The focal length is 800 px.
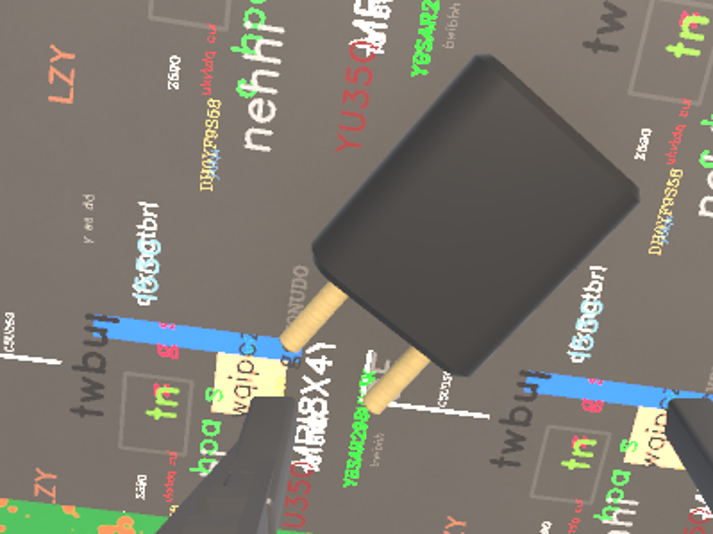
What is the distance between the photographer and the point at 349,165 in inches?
5.48

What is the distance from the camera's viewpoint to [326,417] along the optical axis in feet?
0.51

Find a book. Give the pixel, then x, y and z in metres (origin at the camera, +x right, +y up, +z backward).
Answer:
(263, 72), at (-0.016, 0.033, -0.134)

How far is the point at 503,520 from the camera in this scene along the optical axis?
0.539ft

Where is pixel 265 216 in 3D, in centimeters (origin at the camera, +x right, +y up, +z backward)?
(-1.6, 0.9, -14.2)

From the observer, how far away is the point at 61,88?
135 mm

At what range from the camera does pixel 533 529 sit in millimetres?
165

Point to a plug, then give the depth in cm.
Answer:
(465, 227), 12.7 cm

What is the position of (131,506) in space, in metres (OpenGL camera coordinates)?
(-0.044, -0.047, -0.163)

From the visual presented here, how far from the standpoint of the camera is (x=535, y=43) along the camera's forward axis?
0.432 feet

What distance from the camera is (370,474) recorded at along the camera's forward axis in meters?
0.16

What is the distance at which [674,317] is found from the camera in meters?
0.15
